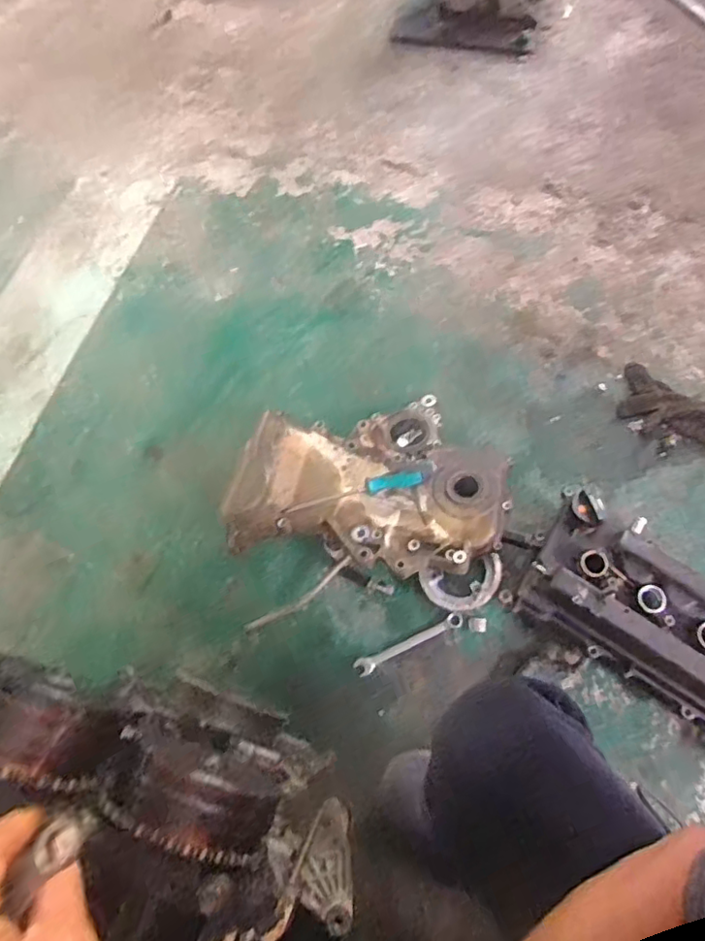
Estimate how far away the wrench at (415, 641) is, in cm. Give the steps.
Edges: (356, 671), (463, 618)
Physical size parallel to the image plane ≈ 17.5 cm
Size in the image = sqrt((463 - 356)^2 + (671 - 618)^2) = 119 px
Focal length ≈ 590 px
Depth = focal length * physical size / size in the image = 590 * 17.5 / 119 = 86.8 cm
